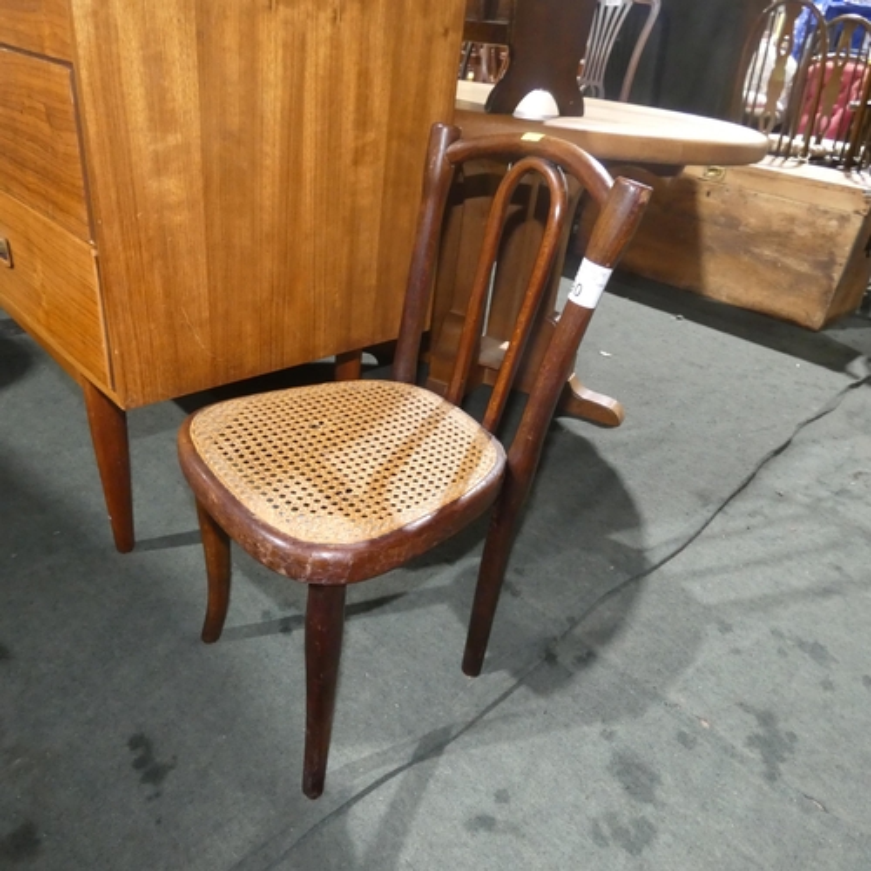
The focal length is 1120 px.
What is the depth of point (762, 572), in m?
1.95
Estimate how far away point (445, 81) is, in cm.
170.8
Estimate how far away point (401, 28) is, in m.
1.60
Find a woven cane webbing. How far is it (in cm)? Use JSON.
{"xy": [344, 455], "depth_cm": 141.4}
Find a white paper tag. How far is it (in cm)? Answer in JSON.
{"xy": [589, 284], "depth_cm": 132.2}
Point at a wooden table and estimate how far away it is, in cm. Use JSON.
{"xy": [615, 152], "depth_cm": 183.4}
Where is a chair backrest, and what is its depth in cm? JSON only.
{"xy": [554, 236], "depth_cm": 141.0}
